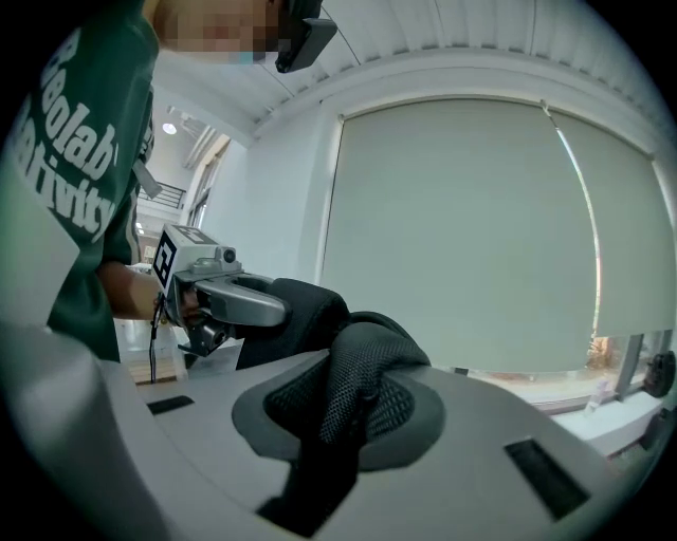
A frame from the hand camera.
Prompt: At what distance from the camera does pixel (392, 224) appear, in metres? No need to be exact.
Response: 0.96 m

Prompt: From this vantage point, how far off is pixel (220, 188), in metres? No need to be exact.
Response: 1.99 m

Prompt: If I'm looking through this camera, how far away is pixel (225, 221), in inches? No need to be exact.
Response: 65 in

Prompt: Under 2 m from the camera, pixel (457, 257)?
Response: yes

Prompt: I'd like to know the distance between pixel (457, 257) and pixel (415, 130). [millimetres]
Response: 1024 mm

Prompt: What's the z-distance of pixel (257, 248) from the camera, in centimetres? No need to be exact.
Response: 123 cm

